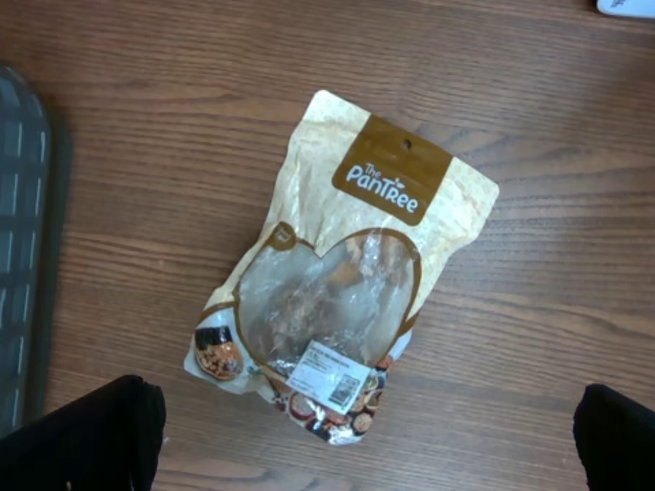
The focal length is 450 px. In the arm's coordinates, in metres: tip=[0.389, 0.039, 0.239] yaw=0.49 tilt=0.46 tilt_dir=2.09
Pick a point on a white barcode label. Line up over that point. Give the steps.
White barcode label: at (328, 377)
Where the gripper would land: (368, 295)
Offset right in the image ≈ -0.028 m
Offset up in the image ≈ -0.057 m
Image right, in the arm's axes = (cos(yaw), sin(yaw)) = (cos(0.49), sin(0.49)) = (0.882, 0.471)
Image up, in the arm's axes = (-sin(yaw), cos(yaw)) = (-0.471, 0.882)
Move = offset right × image right + offset up × image up = -0.028 × (0.882, 0.471) + (-0.057) × (-0.471, 0.882) = (0.002, -0.063) m
New position = tip + move = (0.389, 0.039) + (0.002, -0.063) = (0.391, -0.024) m
Length of the move = √(0.002² + (-0.063)²) = 0.063 m
Already lined up (within 0.02 m)? 0.063 ≥ 0.02, so no
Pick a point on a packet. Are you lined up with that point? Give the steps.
Packet: at (382, 203)
Where the gripper would land: (368, 295)
Offset right in the image ≈ 0.009 m
Offset up in the image ≈ 0.064 m
Image right, in the arm's axes = (cos(yaw), sin(yaw)) = (cos(0.49), sin(0.49)) = (0.882, 0.471)
Image up, in the arm's axes = (-sin(yaw), cos(yaw)) = (-0.471, 0.882)
Move = offset right × image right + offset up × image up = 0.009 × (0.882, 0.471) + 0.064 × (-0.471, 0.882) = (-0.022, 0.061) m
New position = tip + move = (0.389, 0.039) + (-0.022, 0.061) = (0.367, 0.100) m
Length of the move = √((-0.022)² + 0.061²) = 0.065 m
Lined up (within 0.02 m)? 0.065 ≥ 0.02, so no
